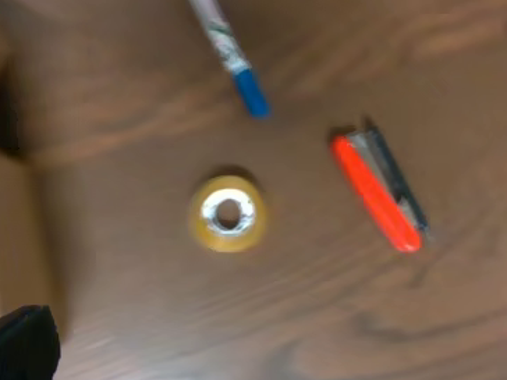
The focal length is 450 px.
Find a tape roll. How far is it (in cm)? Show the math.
Pixel: (220, 237)
Opposite edges: (190, 213), (266, 213)
Span in pixels = 266 − 190 = 76 px
Actual span ≈ 5.8 cm
Depth = focal length × actual span ÷ span in pixels = 450 × 5.8 ÷ 76 = 34.3 cm
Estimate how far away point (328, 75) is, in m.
0.380
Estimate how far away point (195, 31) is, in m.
0.371
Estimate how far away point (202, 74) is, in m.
0.366
